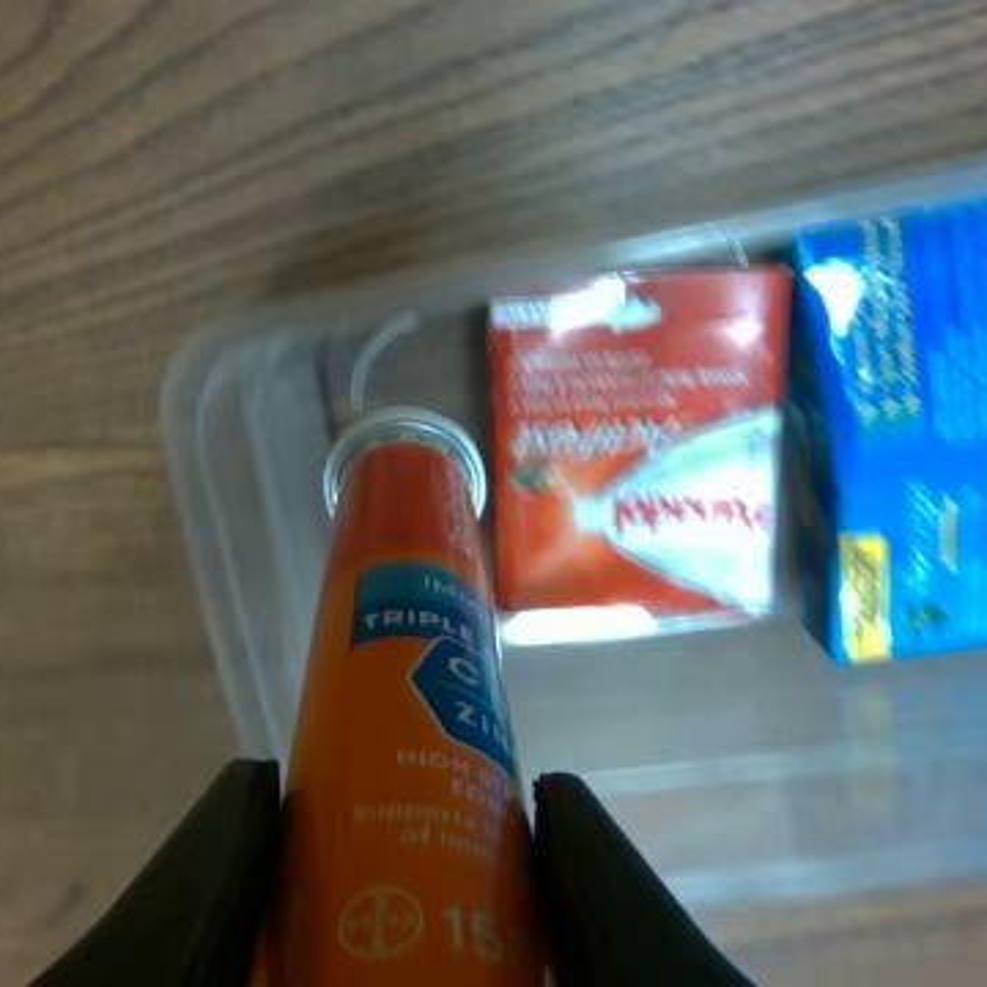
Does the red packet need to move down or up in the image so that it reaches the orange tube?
down
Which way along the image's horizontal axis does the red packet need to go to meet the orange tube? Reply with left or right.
left
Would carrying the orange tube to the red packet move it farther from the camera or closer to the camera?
farther
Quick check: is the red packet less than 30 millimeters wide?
no
